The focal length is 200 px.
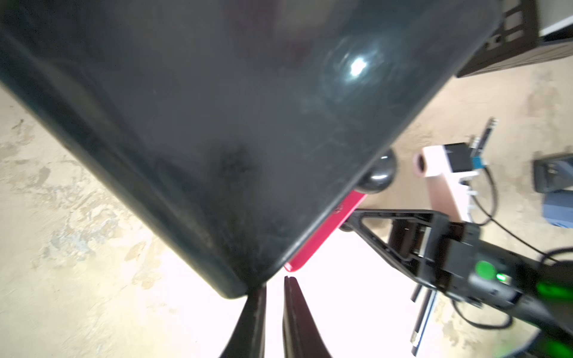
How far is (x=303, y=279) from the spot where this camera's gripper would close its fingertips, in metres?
0.20

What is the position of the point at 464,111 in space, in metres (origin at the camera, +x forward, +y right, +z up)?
(0.326, 0.301, 0.096)

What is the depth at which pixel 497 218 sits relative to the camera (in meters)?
0.35

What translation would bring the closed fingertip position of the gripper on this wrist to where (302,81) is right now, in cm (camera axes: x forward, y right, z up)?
(-1.1, 0.9, 8.7)

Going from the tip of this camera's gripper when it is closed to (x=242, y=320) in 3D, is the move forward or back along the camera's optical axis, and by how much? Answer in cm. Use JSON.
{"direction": "back", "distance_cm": 2.7}

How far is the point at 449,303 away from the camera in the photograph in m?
0.34

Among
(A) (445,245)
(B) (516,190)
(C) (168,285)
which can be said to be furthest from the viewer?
(B) (516,190)

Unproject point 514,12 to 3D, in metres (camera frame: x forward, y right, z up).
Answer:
(0.244, 0.287, 0.185)

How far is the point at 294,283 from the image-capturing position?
83 mm

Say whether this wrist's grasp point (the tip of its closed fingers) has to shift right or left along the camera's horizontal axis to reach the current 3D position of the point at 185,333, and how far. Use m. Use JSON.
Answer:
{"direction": "left", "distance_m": 0.116}

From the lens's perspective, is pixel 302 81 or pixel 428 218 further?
pixel 428 218

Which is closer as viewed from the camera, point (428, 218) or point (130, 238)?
point (428, 218)

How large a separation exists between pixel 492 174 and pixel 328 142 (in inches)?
16.94

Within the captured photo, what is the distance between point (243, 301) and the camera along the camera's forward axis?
26.0 centimetres

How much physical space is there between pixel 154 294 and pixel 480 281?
33.3 cm

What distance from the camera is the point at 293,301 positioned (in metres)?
0.07

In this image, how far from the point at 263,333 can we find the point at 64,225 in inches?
10.53

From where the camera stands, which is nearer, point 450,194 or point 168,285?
point 450,194

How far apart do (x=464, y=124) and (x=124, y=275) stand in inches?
20.57

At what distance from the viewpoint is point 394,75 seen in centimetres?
9.6

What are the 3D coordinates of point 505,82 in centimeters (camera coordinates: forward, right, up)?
(34.2, 38.5, 14.9)

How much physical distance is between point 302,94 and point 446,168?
0.22 m

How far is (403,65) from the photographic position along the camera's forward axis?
0.10 metres

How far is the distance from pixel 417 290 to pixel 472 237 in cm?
18.7

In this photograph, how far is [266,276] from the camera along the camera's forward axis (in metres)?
0.09

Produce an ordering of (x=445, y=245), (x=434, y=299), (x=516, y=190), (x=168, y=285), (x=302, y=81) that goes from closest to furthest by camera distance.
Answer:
(x=302, y=81) < (x=445, y=245) < (x=168, y=285) < (x=434, y=299) < (x=516, y=190)

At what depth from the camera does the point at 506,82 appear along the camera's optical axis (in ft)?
1.12
